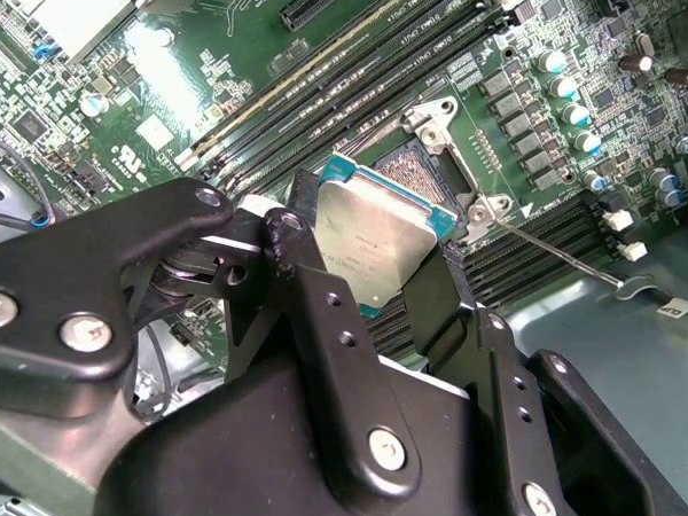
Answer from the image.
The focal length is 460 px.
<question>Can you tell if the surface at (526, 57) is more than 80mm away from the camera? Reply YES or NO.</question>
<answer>YES</answer>
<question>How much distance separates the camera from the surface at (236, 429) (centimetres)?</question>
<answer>6.1cm</answer>
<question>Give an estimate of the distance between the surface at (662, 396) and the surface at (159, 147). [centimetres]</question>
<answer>23.8cm</answer>
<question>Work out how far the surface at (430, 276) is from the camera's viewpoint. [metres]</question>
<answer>0.143m</answer>
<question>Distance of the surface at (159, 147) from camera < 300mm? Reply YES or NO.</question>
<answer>YES</answer>
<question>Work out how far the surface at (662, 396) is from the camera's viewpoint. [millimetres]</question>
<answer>178mm</answer>
